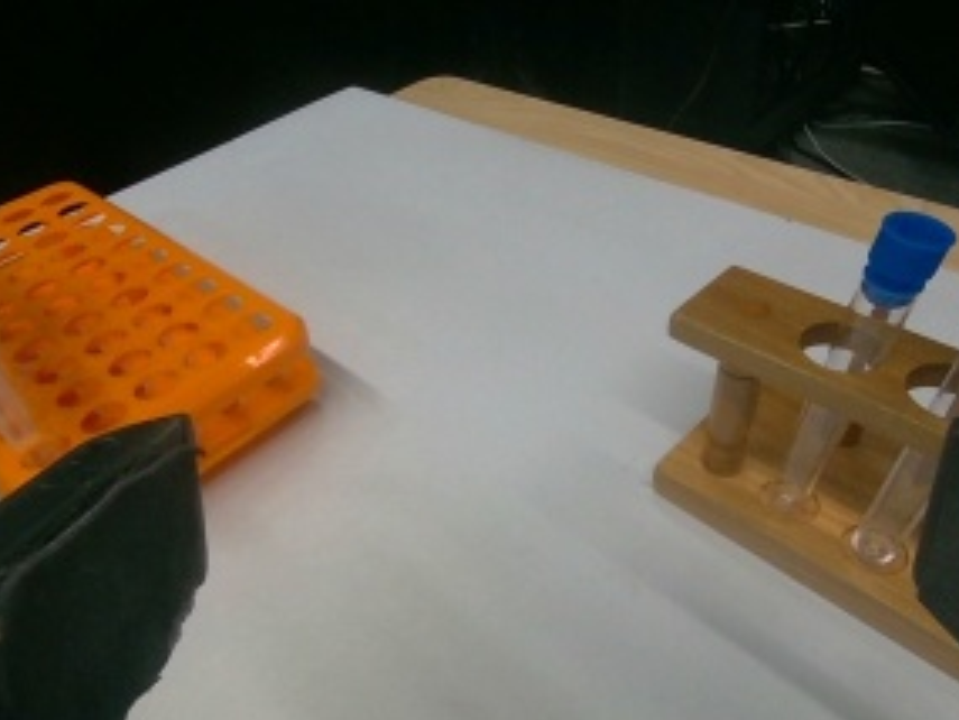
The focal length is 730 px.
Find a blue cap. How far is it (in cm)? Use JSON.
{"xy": [913, 243], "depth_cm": 16.8}
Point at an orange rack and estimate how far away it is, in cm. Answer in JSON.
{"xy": [136, 338], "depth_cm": 30.7}
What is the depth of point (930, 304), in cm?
34.2
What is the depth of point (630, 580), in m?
0.253
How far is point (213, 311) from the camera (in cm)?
32.0
